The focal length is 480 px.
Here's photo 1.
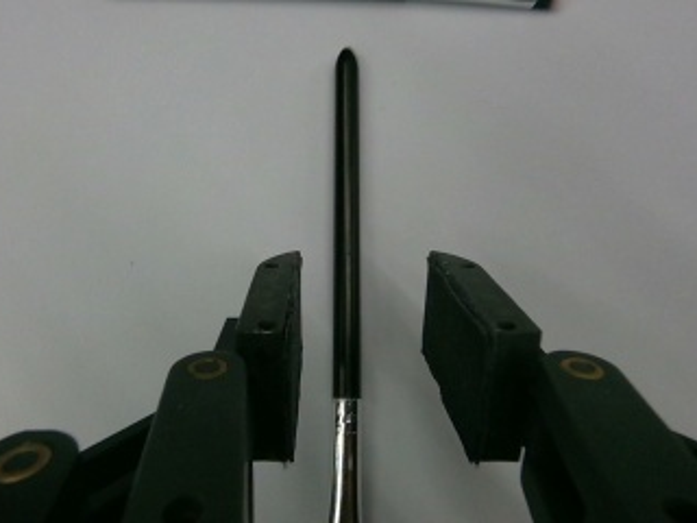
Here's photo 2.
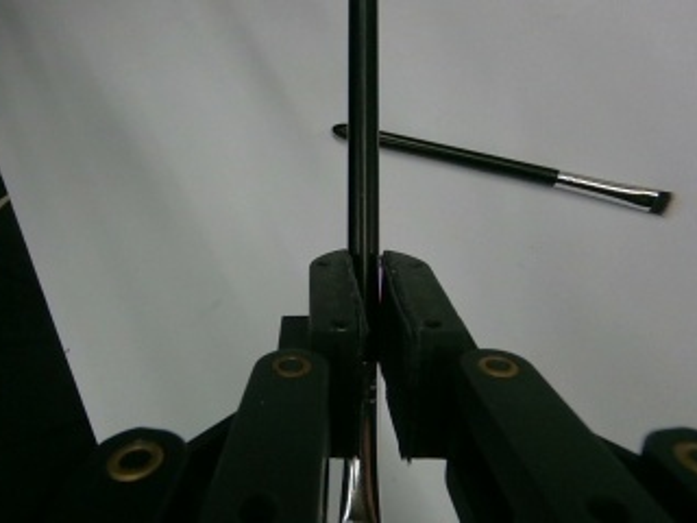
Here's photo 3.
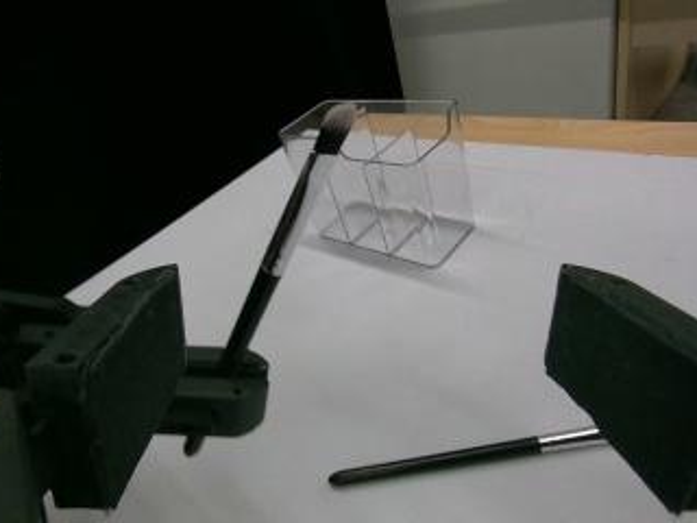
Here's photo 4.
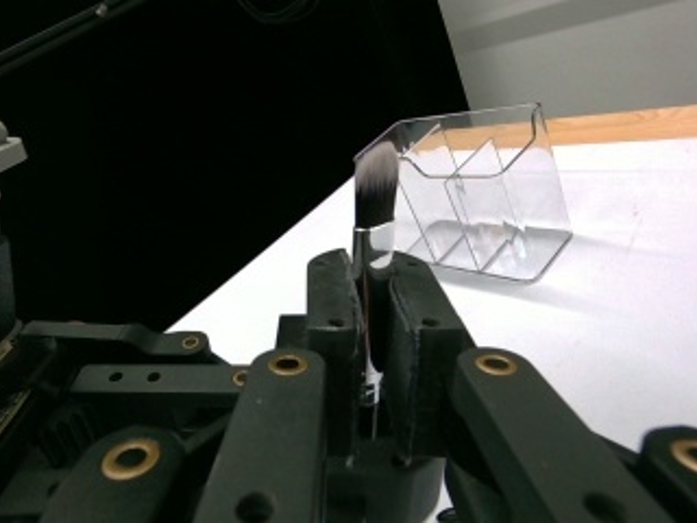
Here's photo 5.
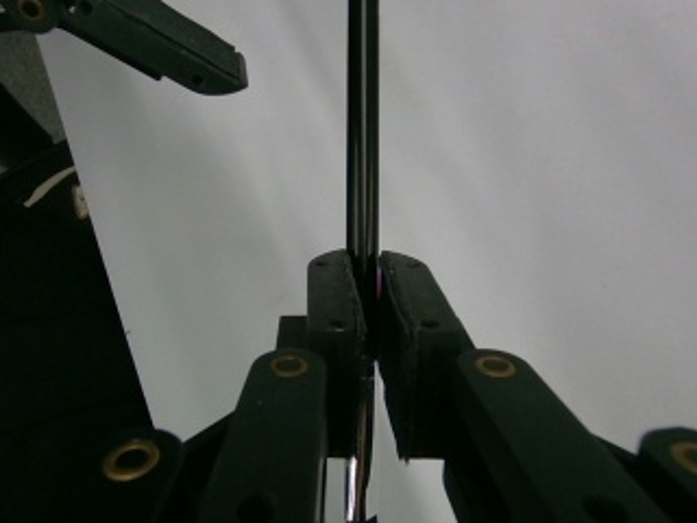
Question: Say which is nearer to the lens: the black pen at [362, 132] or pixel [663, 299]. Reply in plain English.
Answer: I'd say the black pen at [362, 132].

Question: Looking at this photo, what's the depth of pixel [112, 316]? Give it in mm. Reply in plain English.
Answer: Approximately 247 millimeters.

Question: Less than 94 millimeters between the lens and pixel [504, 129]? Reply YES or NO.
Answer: NO.

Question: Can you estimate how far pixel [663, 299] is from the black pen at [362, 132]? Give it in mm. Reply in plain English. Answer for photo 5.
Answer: Close to 164 millimeters.

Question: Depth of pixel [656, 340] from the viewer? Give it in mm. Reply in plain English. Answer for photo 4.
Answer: Approximately 250 millimeters.

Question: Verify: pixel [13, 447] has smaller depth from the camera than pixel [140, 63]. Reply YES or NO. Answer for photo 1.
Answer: YES.

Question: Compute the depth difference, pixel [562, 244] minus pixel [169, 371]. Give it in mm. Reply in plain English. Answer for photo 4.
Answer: Pixel [562, 244] is 234 millimeters farther back.

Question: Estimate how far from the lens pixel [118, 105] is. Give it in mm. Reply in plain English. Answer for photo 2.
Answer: I'd say 239 millimeters.

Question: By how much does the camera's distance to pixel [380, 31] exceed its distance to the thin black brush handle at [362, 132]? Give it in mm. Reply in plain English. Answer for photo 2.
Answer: I'd say 147 millimeters.

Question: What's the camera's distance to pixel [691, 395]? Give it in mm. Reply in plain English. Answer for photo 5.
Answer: About 184 millimeters.

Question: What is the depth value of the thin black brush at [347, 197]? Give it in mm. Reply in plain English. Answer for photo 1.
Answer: Somewhere near 135 millimeters.

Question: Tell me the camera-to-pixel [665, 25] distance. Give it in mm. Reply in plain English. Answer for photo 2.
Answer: It's about 229 millimeters away.

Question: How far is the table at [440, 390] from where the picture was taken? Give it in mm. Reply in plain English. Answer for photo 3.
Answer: It's roughly 264 millimeters from the lens.

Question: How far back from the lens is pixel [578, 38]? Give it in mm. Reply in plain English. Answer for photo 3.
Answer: Around 1302 millimeters.

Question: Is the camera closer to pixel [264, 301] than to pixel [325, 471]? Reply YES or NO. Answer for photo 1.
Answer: YES.

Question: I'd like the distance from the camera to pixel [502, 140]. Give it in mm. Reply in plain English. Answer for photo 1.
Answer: 143 millimeters from the camera.

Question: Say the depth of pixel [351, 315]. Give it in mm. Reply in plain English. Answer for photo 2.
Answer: I'd estimate 80 millimeters.

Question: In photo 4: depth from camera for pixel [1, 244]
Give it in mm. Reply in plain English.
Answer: 115 millimeters.

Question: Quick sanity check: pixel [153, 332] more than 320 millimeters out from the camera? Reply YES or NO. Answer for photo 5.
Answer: NO.

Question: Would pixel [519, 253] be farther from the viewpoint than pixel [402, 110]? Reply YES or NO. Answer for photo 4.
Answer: NO.

